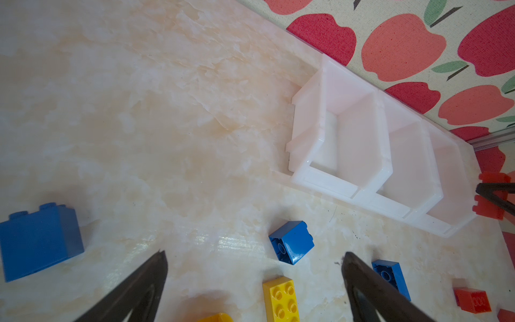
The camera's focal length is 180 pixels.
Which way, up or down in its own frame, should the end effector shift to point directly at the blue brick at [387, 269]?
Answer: Move down.
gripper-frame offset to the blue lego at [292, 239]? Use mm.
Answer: Move the gripper 48 mm right, 91 mm down and 89 mm forward.
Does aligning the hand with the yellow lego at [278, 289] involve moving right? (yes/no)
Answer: Yes.
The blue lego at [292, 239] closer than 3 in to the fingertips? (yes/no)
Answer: No.
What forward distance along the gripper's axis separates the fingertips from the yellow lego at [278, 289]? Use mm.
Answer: Estimated 58 mm.
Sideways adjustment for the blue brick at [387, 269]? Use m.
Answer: 0.205 m right, approximately.
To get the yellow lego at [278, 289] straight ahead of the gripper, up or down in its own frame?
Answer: You'd move down.
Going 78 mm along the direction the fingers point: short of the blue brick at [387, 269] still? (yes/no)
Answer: Yes.
